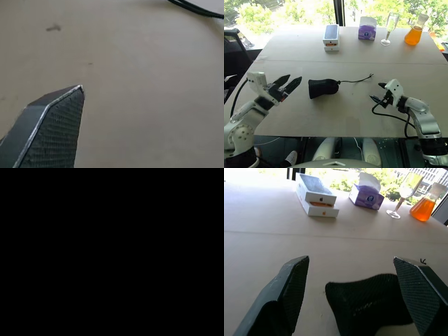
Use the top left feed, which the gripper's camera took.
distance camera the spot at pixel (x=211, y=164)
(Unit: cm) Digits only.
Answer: 11.7
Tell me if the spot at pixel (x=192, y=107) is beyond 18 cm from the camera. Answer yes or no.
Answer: No.
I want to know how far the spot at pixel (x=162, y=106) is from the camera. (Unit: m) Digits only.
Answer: 0.139
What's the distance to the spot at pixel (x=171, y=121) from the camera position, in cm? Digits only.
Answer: 13.3
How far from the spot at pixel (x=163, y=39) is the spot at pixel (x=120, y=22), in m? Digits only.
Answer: 0.030
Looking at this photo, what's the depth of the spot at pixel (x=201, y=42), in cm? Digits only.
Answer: 16.7
